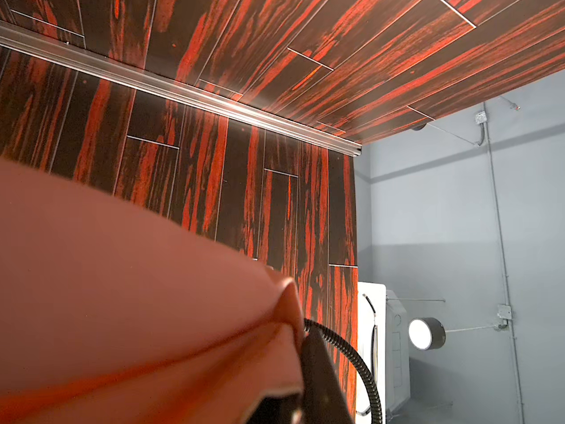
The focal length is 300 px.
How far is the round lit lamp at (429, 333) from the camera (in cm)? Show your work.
Physical size ≈ 21.5 cm
Edge pixels: (409, 336), (445, 331)
Size in the image = √((445 - 409)² + (336 - 331)²) = 36 px
Depth = focal length · physical size / size in the image = 300 · 21.5 / 36 = 179.2 cm
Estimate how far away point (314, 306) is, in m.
0.818
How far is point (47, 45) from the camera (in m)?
0.594
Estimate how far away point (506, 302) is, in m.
2.317
